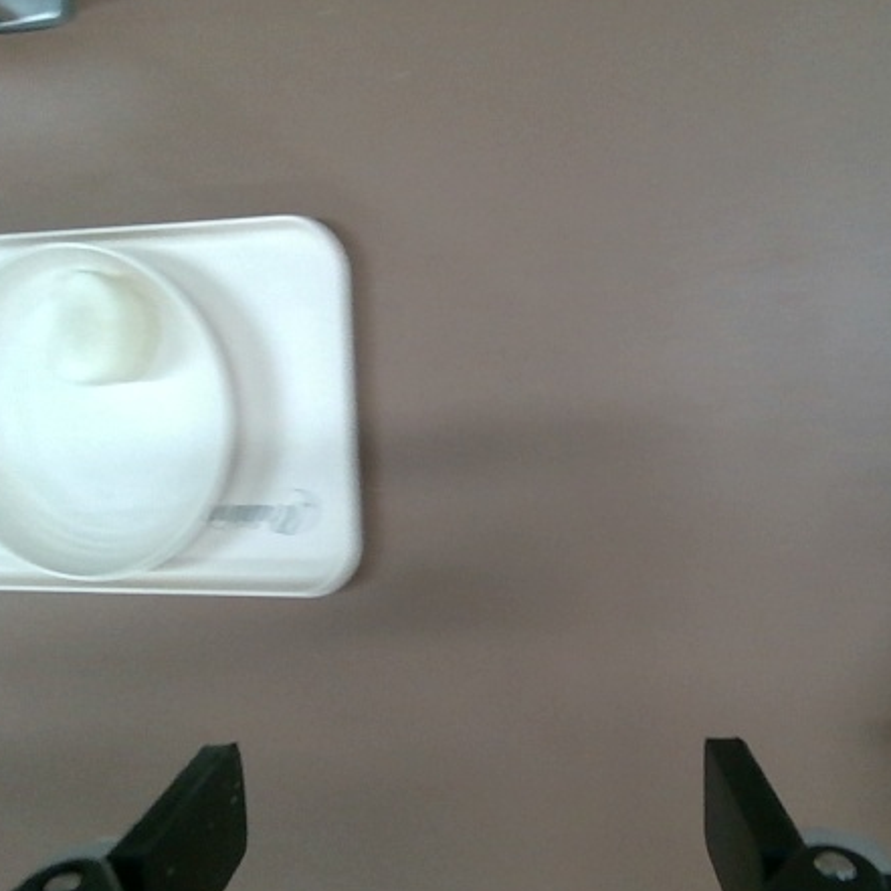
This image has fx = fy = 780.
Query: teleop check: sideways distance from claw to the plate located at column 79, row 435? Reply in plain English.
Result: The TCP must translate sideways to align with the plate located at column 79, row 435, by 26.2 cm left.
Query: How far ahead of your fingertips is the plate located at column 79, row 435, counting only the way the gripper faces? Reply in plain English.
Result: Looking down the gripper's axis, the fingertips are behind the plate located at column 79, row 435 by 32.5 cm.
Query: Tell me if the bun located at column 83, row 332 is further right than the fingers. (Y/N)
Result: N.
Query: aim check on the tray located at column 312, row 419, tolerance 5 cm
(Y/N)
Result: N.
Query: In image space from the wrist cam, does the gripper go up or down toward the bun located at column 83, row 332? Reply in plain English.
Result: Judging by the wrist camera, the tool tip reaches alignment with the bun located at column 83, row 332 by moving up.
Query: In the approach direction, what's the distance between the fingertips and the bun located at column 83, row 332? Reply in plain English.
Result: The approach depth from the fingertips to the bun located at column 83, row 332 is about 29.5 cm.
Query: The plate located at column 79, row 435 - up or down from the tool axis in the wrist image? Reply in plain English.
Result: In my own camera frame, to point at the plate located at column 79, row 435 I have to go up.
